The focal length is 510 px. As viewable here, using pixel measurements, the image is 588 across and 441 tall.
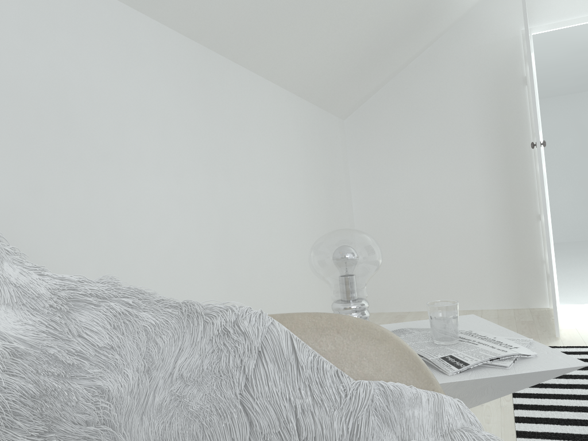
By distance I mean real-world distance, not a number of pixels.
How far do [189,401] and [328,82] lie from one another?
295cm

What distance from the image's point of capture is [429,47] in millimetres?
4002

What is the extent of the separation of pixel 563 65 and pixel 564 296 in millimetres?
3884

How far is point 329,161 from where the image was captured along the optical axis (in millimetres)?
3776

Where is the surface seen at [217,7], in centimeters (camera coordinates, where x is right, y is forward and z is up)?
(-31, 205, 86)

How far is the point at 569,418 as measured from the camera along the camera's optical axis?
1.87 m

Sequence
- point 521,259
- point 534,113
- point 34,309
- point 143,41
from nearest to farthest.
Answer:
point 34,309
point 143,41
point 534,113
point 521,259

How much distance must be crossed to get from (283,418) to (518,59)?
3.78 metres

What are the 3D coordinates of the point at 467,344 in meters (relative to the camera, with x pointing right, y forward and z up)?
(0.36, 1.06, -0.26)

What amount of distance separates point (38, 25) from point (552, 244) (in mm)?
3549

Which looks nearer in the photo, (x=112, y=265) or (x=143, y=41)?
(x=112, y=265)

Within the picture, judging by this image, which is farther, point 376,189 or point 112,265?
point 376,189

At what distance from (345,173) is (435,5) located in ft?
4.62

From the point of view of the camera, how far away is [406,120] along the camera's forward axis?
4087 millimetres

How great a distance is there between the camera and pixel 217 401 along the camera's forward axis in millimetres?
715

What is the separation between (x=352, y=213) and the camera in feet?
14.0

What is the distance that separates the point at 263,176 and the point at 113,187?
1.14 m

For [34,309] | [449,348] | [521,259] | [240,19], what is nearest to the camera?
[34,309]

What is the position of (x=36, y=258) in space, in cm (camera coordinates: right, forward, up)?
(-66, 131, -10)

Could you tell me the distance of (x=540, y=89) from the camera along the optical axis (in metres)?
8.00

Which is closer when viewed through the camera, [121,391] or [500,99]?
[121,391]

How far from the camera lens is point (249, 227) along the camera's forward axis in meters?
2.46

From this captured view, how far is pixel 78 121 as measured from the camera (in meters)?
1.49
